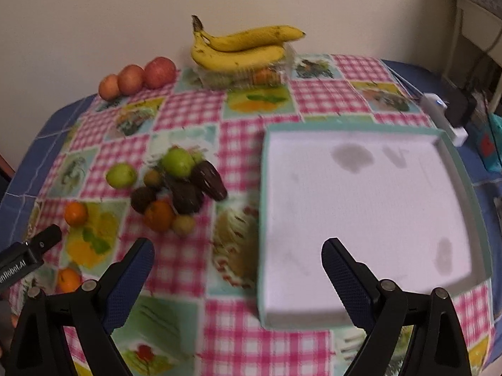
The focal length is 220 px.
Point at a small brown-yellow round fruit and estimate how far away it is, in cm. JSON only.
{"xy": [183, 226], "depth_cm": 22.7}
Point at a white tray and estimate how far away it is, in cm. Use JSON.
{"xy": [392, 191], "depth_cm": 21.6}
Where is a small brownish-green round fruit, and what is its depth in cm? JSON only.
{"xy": [153, 180], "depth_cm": 27.1}
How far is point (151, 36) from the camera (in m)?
0.426
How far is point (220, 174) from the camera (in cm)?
28.0
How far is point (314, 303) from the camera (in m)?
0.172
